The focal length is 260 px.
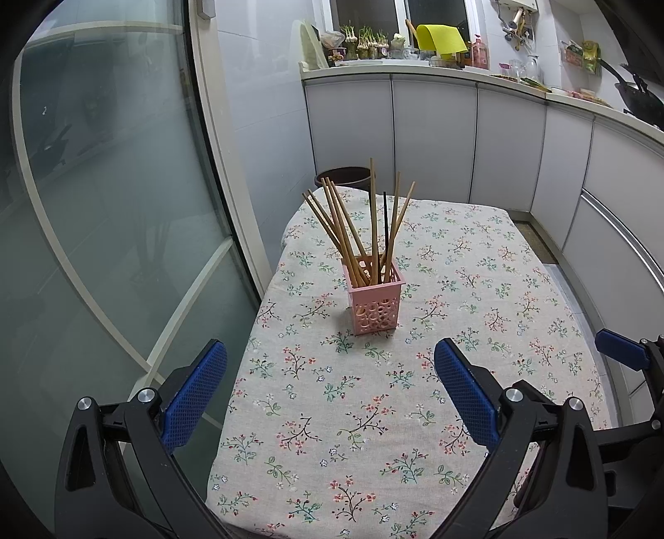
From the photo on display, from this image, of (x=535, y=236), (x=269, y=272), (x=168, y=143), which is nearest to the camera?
(x=168, y=143)

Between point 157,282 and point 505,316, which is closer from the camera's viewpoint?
point 157,282

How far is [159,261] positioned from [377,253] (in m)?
0.295

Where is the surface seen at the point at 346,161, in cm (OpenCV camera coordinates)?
(7.3, -55.0, 119.6)

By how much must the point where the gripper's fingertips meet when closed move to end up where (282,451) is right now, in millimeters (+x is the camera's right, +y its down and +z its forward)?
(-62, 190, 127)

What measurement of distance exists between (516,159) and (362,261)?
117.2 cm

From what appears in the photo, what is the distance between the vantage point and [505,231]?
1.879 feet

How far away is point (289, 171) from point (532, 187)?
1.260 meters

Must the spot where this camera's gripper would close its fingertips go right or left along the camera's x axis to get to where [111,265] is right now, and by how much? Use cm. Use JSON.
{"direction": "left", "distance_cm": 22.2}

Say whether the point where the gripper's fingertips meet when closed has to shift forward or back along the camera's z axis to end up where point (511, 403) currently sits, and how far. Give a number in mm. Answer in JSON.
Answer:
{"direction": "back", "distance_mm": 71}

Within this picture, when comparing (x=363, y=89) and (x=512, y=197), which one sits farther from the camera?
(x=512, y=197)

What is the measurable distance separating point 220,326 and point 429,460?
0.371 m

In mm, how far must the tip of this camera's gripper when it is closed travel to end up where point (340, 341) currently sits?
274

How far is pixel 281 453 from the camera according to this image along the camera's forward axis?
25.5 centimetres

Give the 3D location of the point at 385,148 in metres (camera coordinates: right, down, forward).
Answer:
(0.255, -0.594, 1.112)

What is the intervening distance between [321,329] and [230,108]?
586mm

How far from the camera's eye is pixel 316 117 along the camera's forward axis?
107.2 centimetres

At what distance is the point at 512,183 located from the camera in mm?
1042

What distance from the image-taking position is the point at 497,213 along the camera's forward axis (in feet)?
2.124

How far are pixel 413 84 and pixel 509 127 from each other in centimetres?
51.0

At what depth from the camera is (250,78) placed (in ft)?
1.882

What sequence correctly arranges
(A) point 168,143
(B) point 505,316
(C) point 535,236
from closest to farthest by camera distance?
(A) point 168,143, (B) point 505,316, (C) point 535,236

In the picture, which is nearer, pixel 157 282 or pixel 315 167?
pixel 157 282

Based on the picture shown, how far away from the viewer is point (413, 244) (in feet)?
1.860

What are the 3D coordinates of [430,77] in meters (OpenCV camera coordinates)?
(0.438, -0.866, 0.833)

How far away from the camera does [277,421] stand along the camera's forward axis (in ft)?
0.956

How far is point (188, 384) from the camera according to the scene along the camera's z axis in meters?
0.077
